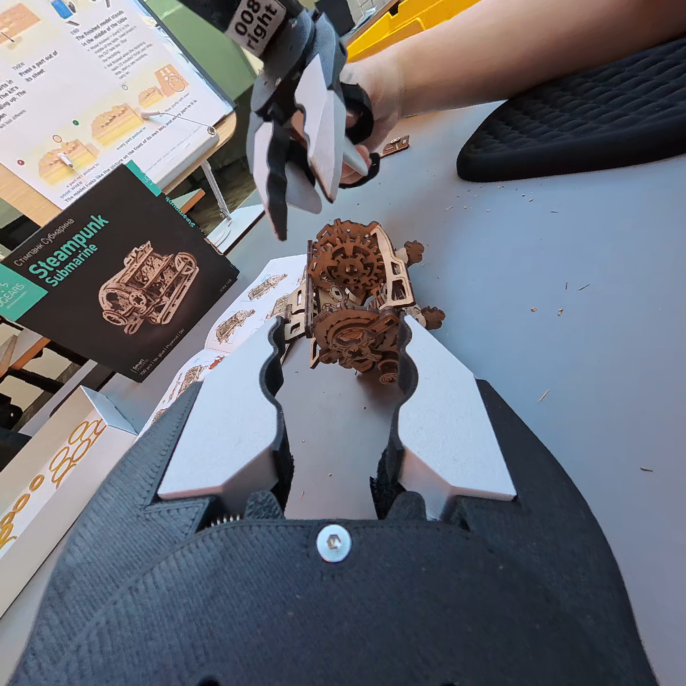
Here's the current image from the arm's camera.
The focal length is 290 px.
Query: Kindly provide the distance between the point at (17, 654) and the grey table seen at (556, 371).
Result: around 403 millimeters
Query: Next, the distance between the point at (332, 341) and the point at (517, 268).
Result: around 136 millimeters
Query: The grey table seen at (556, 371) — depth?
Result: around 142 millimeters
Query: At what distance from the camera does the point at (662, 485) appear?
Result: around 104 millimeters
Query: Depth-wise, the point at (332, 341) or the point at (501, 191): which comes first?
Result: the point at (332, 341)
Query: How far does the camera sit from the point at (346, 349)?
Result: around 148 millimeters
